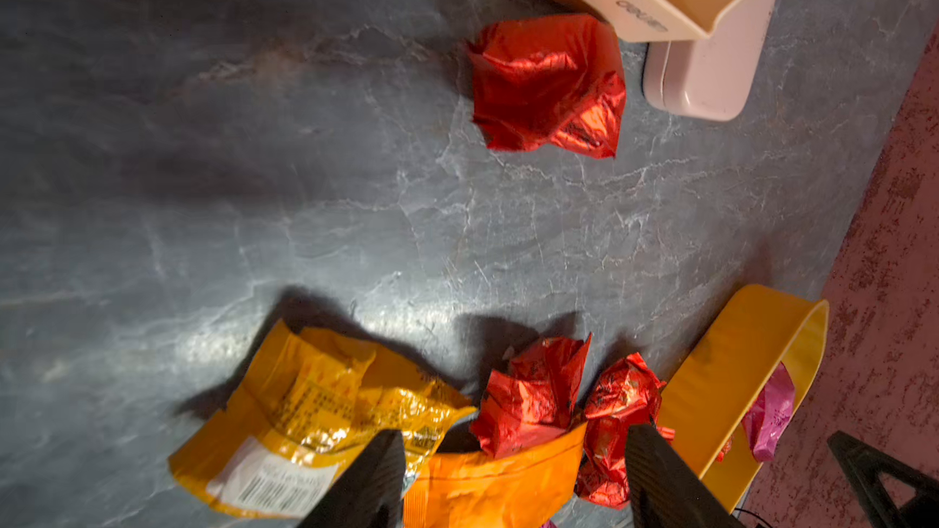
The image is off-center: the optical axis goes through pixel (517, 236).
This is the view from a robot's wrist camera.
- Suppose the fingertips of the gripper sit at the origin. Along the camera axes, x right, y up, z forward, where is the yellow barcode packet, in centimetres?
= -6.7, 0.1, 3.3
